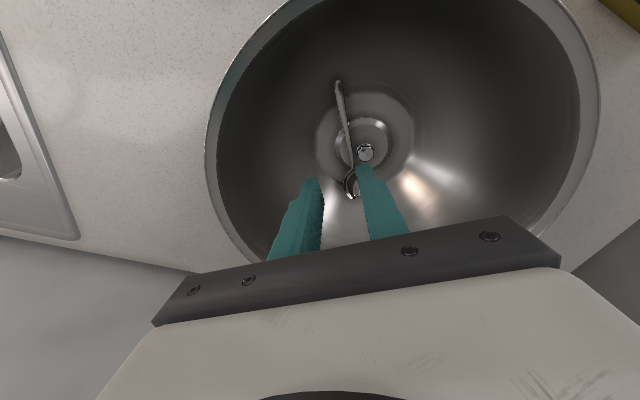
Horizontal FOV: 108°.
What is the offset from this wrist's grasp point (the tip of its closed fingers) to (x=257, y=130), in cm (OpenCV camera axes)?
(-7.1, -5.0, 2.1)

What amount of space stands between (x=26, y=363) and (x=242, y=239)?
0.32m

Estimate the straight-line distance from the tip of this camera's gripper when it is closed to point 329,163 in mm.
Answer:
109

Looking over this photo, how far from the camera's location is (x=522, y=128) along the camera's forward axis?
179 mm

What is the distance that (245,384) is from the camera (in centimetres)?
4.5

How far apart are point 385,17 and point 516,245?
0.17 m

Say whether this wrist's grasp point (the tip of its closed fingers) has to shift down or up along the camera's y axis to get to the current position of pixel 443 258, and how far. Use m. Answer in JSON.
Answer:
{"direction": "down", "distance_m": 0.027}

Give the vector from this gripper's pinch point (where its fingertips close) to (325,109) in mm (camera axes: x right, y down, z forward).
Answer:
(-10, -86, 65)

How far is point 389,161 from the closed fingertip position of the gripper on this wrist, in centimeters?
12.6

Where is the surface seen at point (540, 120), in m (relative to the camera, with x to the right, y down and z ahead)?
(0.155, -0.056, 0.163)

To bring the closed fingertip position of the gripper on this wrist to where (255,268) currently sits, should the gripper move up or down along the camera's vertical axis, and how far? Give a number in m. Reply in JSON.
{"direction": "down", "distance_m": 0.035}

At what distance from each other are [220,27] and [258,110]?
0.341ft

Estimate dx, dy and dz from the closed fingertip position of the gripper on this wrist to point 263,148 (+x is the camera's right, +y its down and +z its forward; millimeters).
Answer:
(-70, -38, 40)

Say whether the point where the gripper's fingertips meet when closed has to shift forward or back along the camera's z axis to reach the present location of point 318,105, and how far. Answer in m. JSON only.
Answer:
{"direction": "forward", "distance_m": 0.055}

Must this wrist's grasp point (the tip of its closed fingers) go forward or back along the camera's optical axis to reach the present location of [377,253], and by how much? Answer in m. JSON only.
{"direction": "back", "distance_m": 0.116}

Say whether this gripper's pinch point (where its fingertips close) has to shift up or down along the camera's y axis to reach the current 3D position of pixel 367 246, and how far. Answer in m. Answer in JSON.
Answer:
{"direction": "down", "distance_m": 0.026}

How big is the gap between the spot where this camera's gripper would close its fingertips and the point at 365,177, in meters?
0.04

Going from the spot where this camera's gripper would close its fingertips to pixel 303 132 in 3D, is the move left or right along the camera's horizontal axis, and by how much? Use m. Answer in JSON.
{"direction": "left", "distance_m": 0.034}

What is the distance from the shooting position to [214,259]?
0.39m

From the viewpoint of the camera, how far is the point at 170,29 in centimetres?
22.1
